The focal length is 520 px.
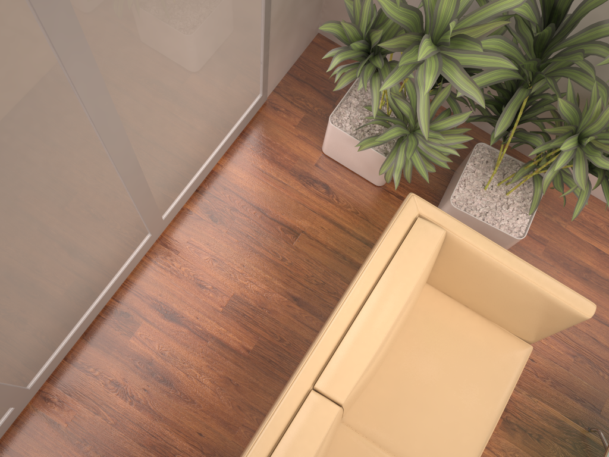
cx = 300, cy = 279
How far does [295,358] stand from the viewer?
2.70 meters

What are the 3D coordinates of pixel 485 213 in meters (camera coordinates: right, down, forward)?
(0.95, -0.34, 2.71)

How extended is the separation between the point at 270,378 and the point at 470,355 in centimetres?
98

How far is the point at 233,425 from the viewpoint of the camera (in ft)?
8.46

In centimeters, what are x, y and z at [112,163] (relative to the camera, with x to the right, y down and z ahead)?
(-71, -43, 196)

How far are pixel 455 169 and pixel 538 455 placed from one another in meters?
1.62

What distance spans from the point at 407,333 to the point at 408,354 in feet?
0.32

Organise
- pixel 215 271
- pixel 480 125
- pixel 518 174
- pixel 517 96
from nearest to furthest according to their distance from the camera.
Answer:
1. pixel 517 96
2. pixel 518 174
3. pixel 215 271
4. pixel 480 125

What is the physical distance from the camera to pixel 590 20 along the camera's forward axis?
7.44 feet

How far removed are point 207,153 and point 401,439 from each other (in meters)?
1.70

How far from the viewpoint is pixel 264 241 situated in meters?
2.86

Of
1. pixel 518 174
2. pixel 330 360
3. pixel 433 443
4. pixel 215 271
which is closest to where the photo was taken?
pixel 330 360

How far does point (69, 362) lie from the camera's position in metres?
2.59

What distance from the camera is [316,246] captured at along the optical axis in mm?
2876

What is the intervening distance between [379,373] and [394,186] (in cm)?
120

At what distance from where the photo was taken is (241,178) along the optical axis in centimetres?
295

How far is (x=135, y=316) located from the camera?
2683mm

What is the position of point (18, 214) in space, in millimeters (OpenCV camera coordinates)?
(-881, -203, 1640)

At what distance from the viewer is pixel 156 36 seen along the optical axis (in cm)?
175

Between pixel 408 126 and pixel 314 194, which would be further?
pixel 314 194

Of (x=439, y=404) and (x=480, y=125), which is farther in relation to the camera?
(x=480, y=125)

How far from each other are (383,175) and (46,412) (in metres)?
2.10

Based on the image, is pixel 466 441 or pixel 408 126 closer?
pixel 466 441
